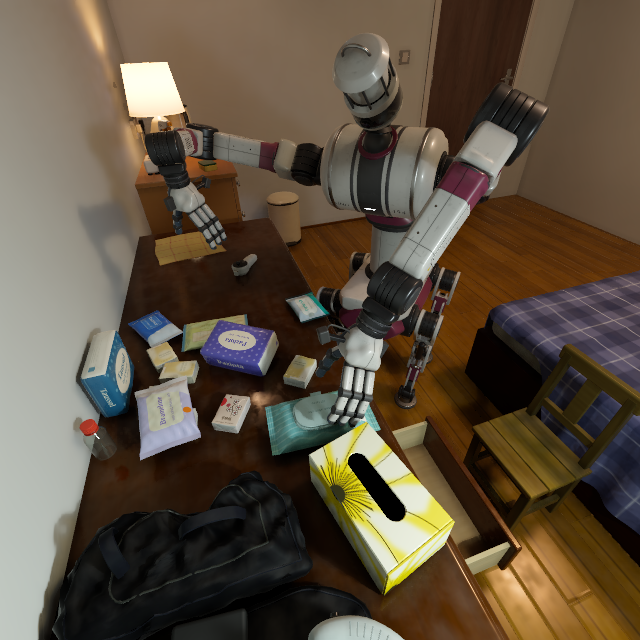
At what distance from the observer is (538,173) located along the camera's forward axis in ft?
10.963

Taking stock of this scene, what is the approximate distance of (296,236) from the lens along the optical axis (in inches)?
111.72

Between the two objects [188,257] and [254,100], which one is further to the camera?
[254,100]

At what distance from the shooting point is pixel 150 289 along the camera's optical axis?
3.709 feet

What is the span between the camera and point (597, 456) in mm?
987

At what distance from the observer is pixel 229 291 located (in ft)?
3.622

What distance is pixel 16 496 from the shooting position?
0.454 m

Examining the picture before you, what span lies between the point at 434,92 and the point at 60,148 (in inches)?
112.48

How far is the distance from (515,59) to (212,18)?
2.368 metres

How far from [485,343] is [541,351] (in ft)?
0.934

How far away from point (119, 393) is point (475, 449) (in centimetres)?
107.9

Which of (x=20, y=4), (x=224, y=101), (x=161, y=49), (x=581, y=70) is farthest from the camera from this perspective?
(x=581, y=70)

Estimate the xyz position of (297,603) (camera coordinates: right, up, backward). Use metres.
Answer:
(-0.029, -0.367, -0.454)

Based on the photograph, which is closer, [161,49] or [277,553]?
[277,553]

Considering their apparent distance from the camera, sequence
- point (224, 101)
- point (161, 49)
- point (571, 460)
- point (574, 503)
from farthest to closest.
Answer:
point (224, 101) → point (161, 49) → point (574, 503) → point (571, 460)

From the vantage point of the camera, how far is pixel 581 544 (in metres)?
1.103

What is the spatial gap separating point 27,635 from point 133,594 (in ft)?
0.429

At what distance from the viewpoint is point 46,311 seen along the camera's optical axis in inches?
24.61

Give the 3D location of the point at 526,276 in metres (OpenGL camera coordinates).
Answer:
(1.392, 0.293, -2.366)

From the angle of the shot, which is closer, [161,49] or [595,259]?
[161,49]

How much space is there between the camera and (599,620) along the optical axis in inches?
37.71

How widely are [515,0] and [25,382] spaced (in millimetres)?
3736

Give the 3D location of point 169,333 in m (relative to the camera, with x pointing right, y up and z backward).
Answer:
(-0.393, -0.035, -0.916)
